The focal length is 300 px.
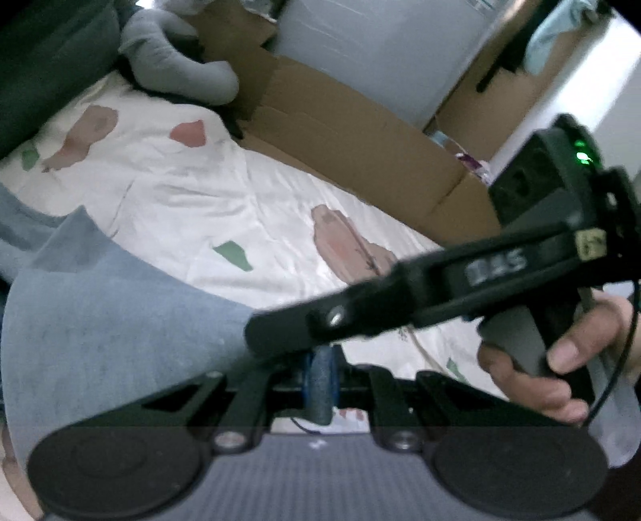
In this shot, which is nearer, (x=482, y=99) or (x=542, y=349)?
(x=542, y=349)

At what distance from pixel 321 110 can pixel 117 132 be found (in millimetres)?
422

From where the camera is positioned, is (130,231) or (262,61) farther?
(262,61)

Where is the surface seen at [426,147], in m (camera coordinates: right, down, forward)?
(0.249, -0.288, 0.597)

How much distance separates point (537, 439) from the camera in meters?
0.05

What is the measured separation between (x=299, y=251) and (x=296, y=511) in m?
0.38

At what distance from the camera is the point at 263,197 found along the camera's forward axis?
0.44 meters

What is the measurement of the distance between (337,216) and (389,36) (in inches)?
16.96

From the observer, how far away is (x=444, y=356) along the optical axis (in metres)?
0.42

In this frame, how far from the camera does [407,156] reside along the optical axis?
0.62 metres

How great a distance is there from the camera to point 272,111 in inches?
23.82

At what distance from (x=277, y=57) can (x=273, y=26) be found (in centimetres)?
7.9

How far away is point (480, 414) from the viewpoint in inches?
2.44

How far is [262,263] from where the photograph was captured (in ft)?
1.17

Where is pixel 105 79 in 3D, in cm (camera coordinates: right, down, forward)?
(-36.4, -34.2, 33.9)

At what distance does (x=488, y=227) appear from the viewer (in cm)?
65.5

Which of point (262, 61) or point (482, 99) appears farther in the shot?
point (482, 99)

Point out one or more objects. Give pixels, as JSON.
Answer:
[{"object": "blue garment", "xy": [120, 321]}]
